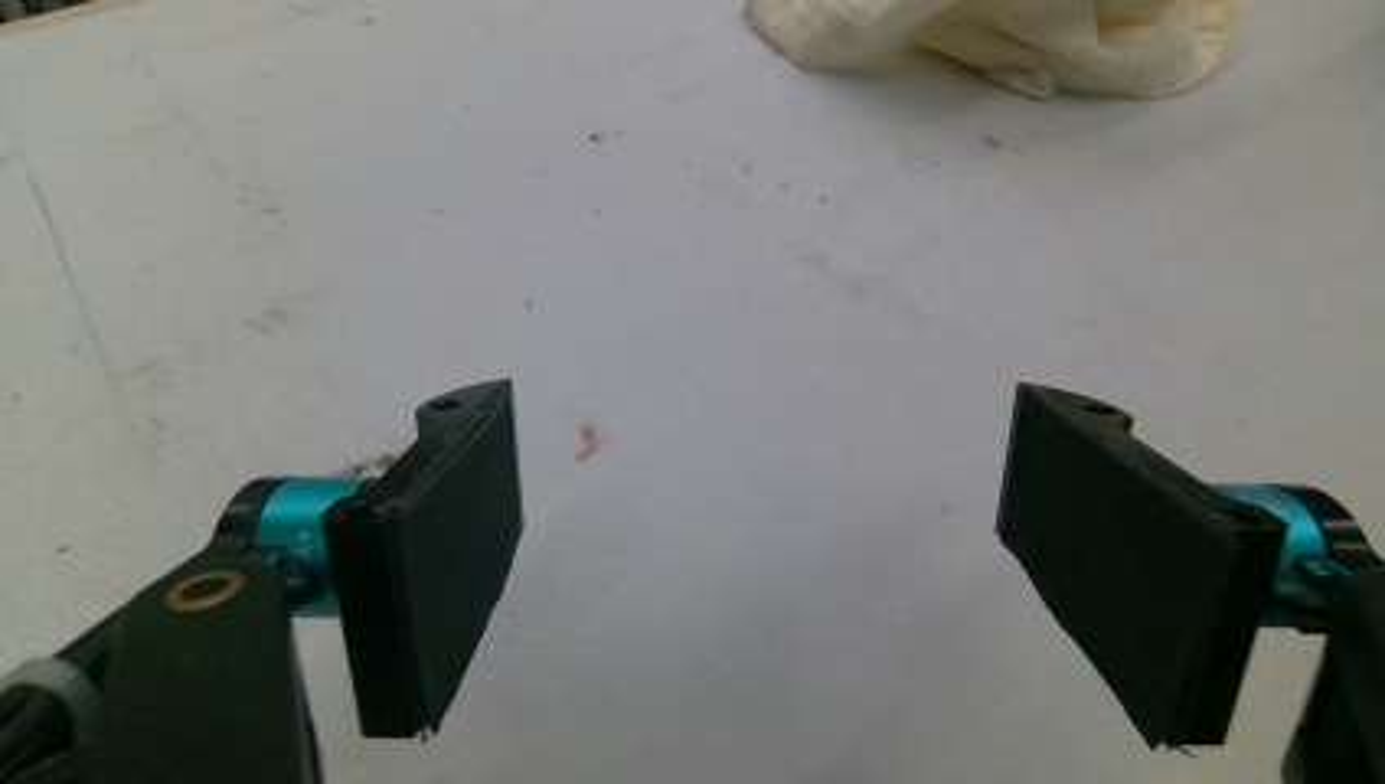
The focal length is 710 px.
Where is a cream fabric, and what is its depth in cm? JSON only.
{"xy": [1108, 47], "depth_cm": 28.3}
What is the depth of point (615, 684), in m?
0.139
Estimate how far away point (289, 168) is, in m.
0.258
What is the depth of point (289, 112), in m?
0.284
